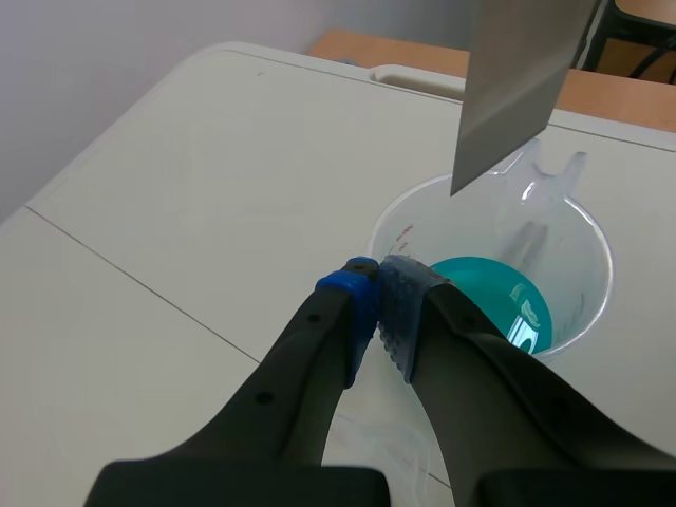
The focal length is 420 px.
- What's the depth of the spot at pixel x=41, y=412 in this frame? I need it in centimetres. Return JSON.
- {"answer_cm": 28.6}
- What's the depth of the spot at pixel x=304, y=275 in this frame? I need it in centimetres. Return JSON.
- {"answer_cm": 30.2}
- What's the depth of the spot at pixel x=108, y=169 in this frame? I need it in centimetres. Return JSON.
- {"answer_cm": 41.1}
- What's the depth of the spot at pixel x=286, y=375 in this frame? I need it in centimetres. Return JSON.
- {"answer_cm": 7.5}
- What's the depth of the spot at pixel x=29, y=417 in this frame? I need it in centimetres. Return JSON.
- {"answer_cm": 28.5}
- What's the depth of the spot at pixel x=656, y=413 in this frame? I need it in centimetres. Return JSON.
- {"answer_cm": 21.0}
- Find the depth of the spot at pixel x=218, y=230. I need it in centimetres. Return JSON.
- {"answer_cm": 34.1}
